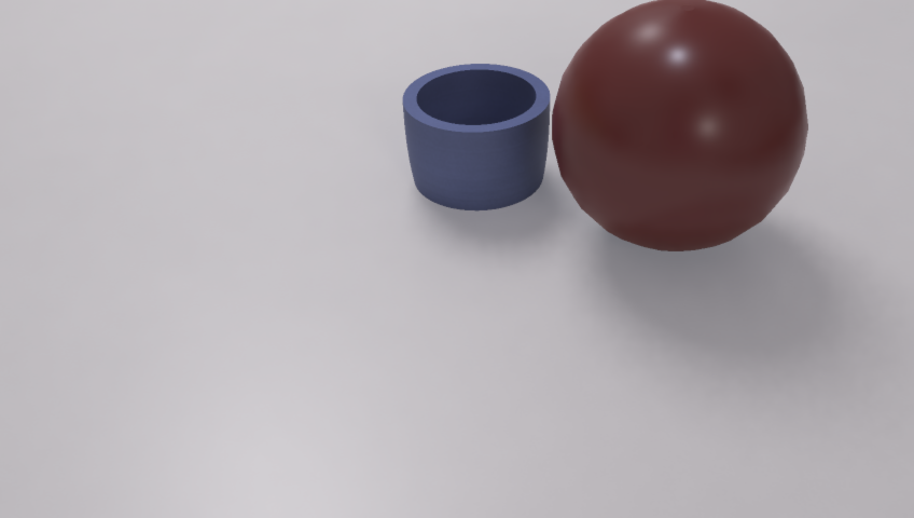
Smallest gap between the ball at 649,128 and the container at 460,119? 0.008 metres.
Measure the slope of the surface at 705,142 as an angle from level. 65°.
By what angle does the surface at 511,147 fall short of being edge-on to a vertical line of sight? 1°.
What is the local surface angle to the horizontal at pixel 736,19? 23°.
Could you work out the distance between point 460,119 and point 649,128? 0.097 metres.
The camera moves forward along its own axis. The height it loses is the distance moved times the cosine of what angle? 55°.
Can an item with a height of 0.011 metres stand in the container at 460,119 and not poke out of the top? Yes.
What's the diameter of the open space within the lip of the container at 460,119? 0.035 metres.
